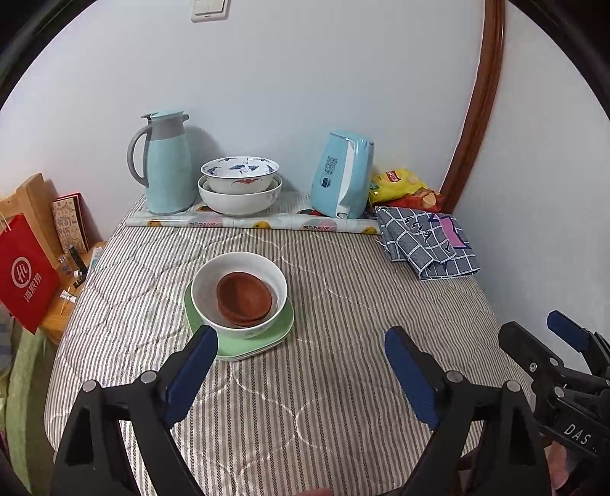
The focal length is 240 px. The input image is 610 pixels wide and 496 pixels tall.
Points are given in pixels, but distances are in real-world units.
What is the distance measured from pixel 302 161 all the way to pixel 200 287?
1.540 ft

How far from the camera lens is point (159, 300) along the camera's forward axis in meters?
0.332

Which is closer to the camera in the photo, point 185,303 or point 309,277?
point 185,303

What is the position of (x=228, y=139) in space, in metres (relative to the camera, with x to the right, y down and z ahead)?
(-0.190, -0.327, 0.528)

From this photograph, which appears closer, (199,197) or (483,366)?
(483,366)

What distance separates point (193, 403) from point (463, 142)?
3.115 ft

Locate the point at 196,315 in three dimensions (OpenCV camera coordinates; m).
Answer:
(-0.138, 0.066, 0.283)

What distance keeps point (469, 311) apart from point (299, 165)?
0.569 metres

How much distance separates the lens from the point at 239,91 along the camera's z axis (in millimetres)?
446

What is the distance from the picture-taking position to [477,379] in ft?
0.975

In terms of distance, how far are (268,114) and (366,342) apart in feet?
1.827

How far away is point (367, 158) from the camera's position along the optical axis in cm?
42.2

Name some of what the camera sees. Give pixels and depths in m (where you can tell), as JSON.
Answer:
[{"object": "white bowl", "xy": [214, 305], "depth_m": 0.289}, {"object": "blue thermos jug", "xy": [168, 164], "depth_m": 0.419}, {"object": "red bag", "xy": [23, 275]}, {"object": "folded checked cloth", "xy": [427, 244]}, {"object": "rolled mat", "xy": [252, 221], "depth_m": 0.484}, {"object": "blue kettle", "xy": [343, 176], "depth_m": 0.485}]

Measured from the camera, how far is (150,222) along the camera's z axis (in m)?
0.442

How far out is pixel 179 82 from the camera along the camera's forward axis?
1.279ft

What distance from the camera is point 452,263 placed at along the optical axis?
0.497 m

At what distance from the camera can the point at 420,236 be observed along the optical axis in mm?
502

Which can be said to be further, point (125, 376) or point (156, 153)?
point (156, 153)
